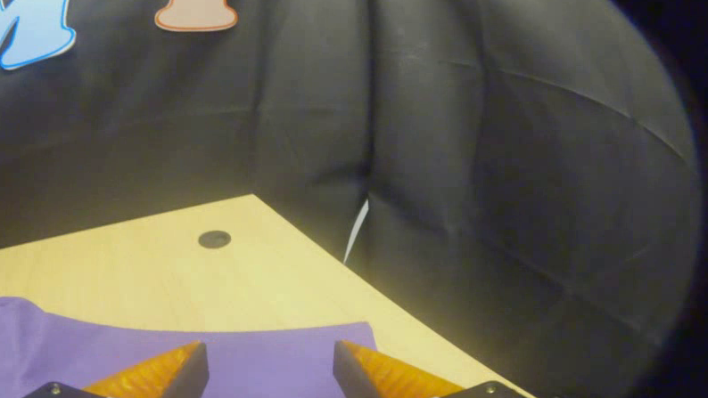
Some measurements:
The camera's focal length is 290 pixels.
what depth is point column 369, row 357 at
About 12 centimetres from the camera.

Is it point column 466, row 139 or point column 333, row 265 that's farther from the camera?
I think point column 466, row 139.

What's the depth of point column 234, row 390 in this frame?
Approximately 18 centimetres.

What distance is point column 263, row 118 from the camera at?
The depth is 56 centimetres.

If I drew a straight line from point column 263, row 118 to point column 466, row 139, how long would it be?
~41 centimetres

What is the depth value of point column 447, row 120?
The camera is 53 centimetres from point column 447, row 120.

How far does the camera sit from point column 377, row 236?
The depth is 67 centimetres.

